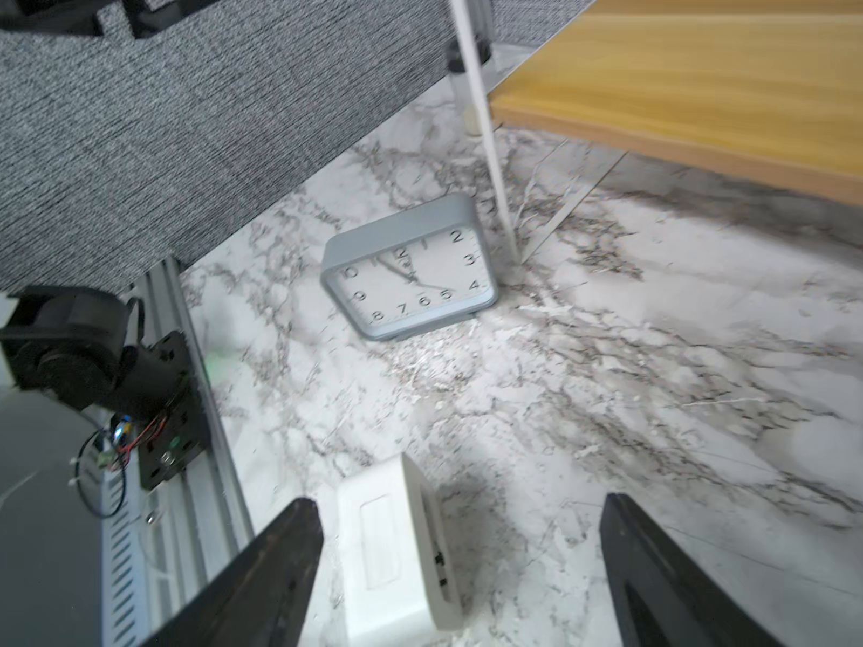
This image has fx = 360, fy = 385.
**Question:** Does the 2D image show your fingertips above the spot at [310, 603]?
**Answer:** yes

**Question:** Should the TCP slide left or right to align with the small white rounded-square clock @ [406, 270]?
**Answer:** left

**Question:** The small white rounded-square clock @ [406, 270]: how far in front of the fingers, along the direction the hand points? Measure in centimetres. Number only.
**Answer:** 24.8

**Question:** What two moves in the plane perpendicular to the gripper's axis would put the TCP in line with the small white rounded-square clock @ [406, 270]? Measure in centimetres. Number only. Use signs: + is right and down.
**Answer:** (-5.2, 2.6)

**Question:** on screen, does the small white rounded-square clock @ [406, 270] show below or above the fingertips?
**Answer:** above

